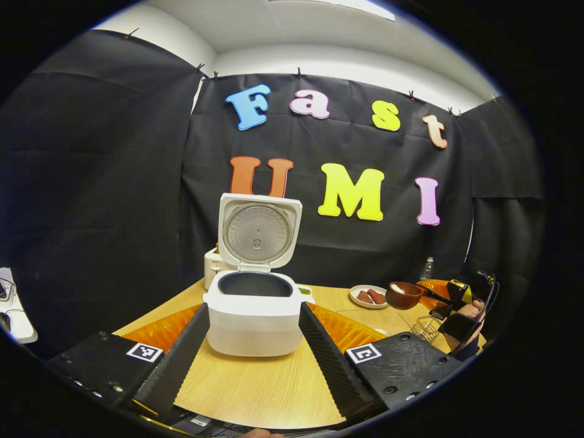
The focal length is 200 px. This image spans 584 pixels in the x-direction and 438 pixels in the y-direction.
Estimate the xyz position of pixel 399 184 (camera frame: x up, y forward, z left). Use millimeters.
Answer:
(217, 945, -607)

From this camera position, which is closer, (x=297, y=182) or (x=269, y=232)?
(x=269, y=232)

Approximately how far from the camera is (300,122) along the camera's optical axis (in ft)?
3.151

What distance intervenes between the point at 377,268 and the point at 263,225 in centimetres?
72.0

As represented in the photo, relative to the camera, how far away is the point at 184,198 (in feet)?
3.082

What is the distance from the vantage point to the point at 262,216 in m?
0.529

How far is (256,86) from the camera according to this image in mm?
956

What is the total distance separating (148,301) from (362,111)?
1702mm

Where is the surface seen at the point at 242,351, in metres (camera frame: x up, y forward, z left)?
(-0.320, 0.309, 0.092)

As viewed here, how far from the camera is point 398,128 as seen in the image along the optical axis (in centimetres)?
95.0

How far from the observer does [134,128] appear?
0.579 metres

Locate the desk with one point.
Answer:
(263, 383)

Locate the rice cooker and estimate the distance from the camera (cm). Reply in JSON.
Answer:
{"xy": [253, 306], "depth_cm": 31.9}

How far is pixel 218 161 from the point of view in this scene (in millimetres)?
960

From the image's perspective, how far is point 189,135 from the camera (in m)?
0.939

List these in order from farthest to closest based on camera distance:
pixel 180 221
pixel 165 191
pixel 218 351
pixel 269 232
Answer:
pixel 180 221 → pixel 165 191 → pixel 269 232 → pixel 218 351

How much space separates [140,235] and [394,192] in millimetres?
1300

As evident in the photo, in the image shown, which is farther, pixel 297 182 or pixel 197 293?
pixel 297 182

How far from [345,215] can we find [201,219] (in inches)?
29.57
